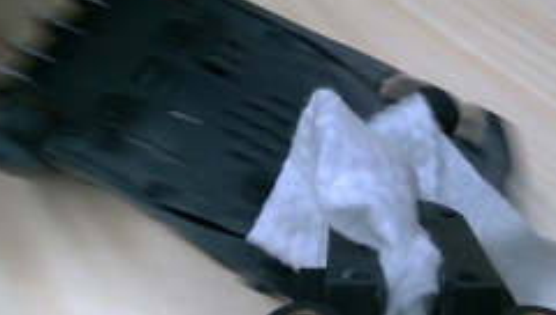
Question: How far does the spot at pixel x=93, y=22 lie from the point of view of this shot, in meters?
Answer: Roughly 0.171 m.

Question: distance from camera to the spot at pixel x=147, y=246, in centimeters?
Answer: Roughly 15.8 cm.

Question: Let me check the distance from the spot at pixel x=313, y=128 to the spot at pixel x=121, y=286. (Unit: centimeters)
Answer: Roughly 9.2 cm.

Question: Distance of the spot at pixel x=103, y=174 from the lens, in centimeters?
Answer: Roughly 14.5 cm.

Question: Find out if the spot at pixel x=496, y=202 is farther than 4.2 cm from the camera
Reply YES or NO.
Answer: YES.

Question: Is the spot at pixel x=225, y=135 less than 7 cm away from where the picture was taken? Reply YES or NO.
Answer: NO.

